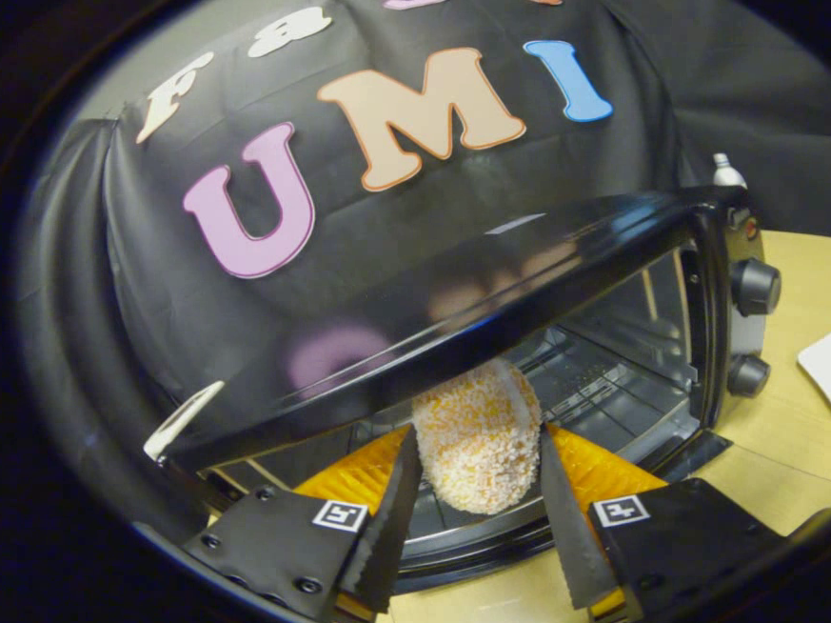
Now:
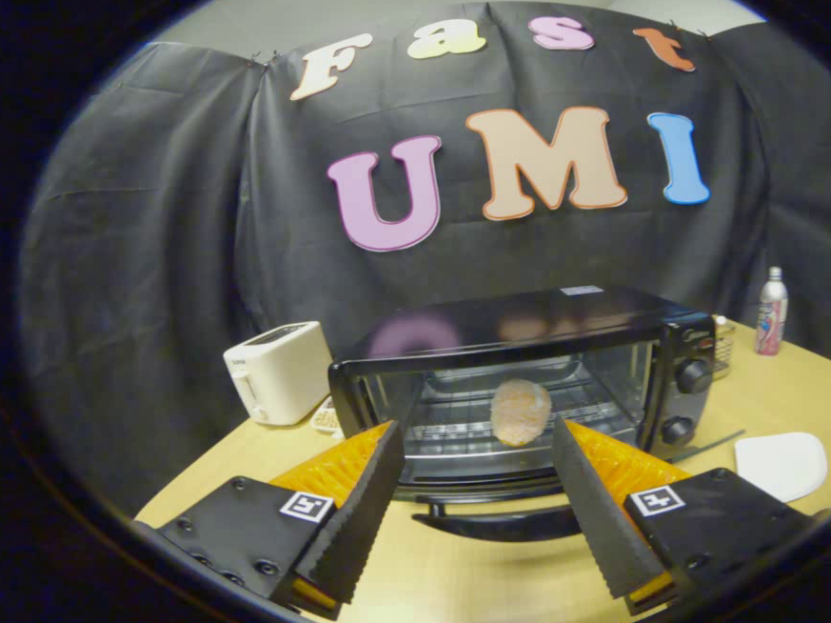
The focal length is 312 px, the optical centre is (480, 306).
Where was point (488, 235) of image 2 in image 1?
[379, 212]
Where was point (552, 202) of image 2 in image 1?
[441, 151]
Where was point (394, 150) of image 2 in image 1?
[245, 154]
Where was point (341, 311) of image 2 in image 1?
[257, 358]
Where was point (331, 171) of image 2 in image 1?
[187, 203]
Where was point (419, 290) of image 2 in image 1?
[323, 302]
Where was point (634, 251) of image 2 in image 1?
[554, 183]
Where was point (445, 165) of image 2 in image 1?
[306, 150]
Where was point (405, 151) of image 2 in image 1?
[256, 151]
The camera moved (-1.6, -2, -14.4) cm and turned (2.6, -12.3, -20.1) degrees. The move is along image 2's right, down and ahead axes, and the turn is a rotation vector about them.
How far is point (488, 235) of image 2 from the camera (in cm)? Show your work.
In image 1: (379, 212)
Lens distortion: too large to triangulate
Depth ≈ 70.7 cm
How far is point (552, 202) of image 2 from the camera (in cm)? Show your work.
In image 1: (441, 151)
Lens distortion: too large to triangulate
Depth ≈ 68.0 cm
